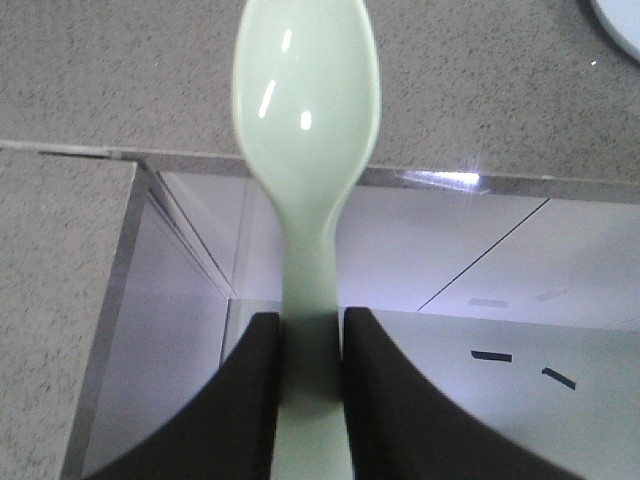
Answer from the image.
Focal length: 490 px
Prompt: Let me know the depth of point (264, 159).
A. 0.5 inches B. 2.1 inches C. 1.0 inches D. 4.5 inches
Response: D

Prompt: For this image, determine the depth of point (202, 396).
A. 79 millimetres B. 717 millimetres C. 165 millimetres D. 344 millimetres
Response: A

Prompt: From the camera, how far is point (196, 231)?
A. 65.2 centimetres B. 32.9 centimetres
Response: A

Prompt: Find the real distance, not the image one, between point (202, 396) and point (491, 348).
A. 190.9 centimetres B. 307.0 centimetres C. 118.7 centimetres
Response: C

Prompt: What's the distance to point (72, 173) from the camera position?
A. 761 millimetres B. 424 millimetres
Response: B

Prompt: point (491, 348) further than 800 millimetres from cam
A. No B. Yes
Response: B

